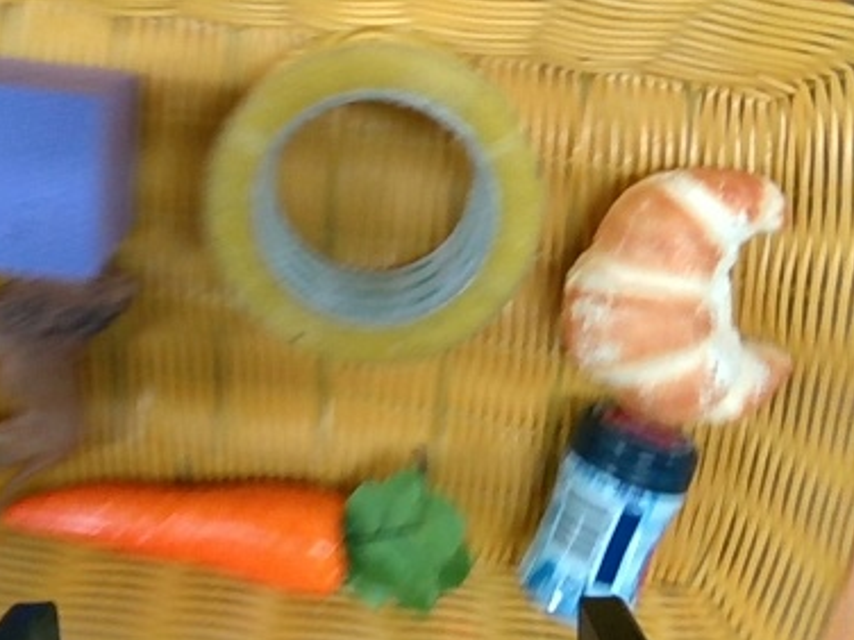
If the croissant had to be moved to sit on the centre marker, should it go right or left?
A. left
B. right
A
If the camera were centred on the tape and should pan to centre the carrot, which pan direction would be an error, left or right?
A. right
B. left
A
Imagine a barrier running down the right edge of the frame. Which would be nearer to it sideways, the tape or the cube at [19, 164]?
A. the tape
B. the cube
A
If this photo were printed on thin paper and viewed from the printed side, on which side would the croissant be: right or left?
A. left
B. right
B
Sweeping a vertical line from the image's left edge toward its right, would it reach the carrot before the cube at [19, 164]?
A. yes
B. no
B
